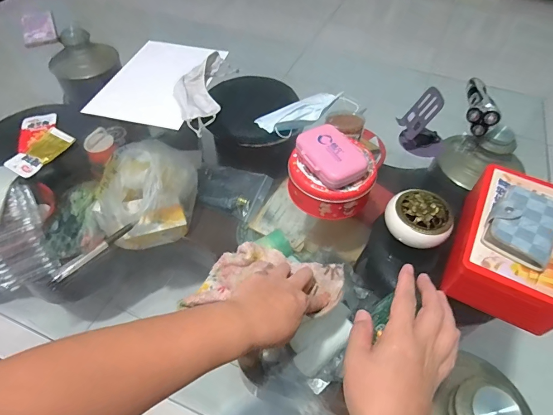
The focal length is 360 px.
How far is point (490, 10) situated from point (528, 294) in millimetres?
2526

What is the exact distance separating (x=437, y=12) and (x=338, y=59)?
1051mm

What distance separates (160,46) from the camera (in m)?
0.848

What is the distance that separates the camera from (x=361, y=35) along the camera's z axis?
2384mm

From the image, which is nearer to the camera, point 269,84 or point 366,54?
point 269,84

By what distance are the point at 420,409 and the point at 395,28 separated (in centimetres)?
269.8

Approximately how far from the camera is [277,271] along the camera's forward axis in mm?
440

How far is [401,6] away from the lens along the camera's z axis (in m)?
2.378

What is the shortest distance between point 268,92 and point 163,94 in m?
0.260

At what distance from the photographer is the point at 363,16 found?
8.197 feet

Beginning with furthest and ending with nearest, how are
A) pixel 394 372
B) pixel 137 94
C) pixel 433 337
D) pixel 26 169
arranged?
1. pixel 137 94
2. pixel 26 169
3. pixel 433 337
4. pixel 394 372

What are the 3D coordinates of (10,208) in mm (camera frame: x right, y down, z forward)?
(-483, 1, 646)

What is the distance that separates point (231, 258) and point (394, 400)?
0.282 meters

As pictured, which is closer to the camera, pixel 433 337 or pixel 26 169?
pixel 433 337

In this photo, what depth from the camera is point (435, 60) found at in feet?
7.897

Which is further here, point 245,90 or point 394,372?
point 245,90

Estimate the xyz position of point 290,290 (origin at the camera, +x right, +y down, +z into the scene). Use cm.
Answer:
(1.6, 9.3, 39.8)

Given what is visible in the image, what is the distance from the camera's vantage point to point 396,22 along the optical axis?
8.009 feet

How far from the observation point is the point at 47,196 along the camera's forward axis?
2.323 feet

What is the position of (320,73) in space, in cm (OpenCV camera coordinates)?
(20.8, -63.4, 168.5)

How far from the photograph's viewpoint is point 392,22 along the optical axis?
2454 millimetres

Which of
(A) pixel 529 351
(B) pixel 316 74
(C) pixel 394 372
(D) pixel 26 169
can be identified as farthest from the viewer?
(B) pixel 316 74

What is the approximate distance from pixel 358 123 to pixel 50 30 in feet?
2.622
